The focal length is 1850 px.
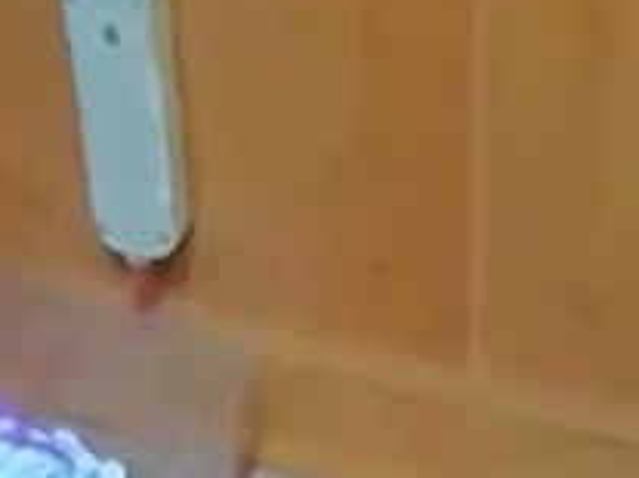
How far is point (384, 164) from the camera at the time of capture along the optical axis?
1.09 m

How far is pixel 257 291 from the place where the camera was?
45.68 inches

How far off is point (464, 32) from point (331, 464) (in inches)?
13.41

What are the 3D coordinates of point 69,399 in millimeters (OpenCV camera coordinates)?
(-188, 121, 1379)

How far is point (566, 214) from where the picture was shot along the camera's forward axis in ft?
3.34

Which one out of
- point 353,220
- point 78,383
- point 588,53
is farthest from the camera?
point 78,383

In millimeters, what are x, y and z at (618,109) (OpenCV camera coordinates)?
(152, -66, 963)

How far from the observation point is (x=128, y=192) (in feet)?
3.54

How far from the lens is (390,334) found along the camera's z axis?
1.16m

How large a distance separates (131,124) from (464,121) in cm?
18.8

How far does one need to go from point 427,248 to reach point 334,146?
3.48 inches

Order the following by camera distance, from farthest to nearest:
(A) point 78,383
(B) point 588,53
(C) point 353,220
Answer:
(A) point 78,383 > (C) point 353,220 > (B) point 588,53

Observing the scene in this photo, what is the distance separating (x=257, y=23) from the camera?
103.3cm

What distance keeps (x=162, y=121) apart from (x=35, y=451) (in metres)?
0.32

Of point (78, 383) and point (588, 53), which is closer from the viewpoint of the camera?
point (588, 53)

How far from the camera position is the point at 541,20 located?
956mm

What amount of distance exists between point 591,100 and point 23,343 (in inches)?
21.58

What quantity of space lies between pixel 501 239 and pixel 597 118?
0.385 feet

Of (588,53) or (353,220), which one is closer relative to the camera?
(588,53)

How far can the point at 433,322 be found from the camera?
1.15 meters

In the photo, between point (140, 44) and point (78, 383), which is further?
point (78, 383)

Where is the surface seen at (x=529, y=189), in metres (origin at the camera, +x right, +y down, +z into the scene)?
(0.114, -0.027, 1.026)

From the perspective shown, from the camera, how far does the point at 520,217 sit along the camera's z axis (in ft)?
3.42
